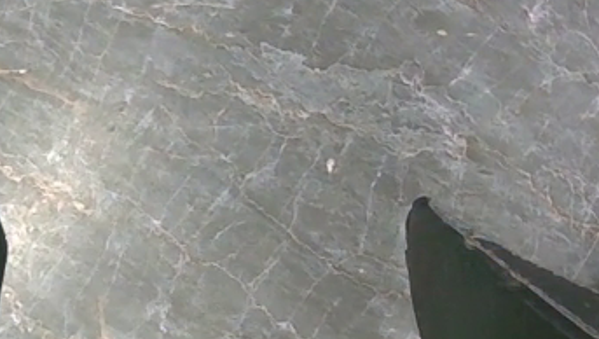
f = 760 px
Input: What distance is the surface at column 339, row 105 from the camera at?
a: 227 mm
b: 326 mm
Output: b: 326 mm
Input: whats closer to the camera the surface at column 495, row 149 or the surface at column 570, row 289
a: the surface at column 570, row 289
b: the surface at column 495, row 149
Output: a: the surface at column 570, row 289
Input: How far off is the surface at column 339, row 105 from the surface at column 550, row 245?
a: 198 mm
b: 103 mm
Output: b: 103 mm
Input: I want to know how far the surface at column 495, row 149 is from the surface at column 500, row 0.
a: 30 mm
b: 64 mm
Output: b: 64 mm
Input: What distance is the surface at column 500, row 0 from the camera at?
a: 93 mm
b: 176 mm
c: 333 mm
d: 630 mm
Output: c: 333 mm
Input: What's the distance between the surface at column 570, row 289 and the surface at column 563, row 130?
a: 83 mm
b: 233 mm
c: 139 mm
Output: b: 233 mm
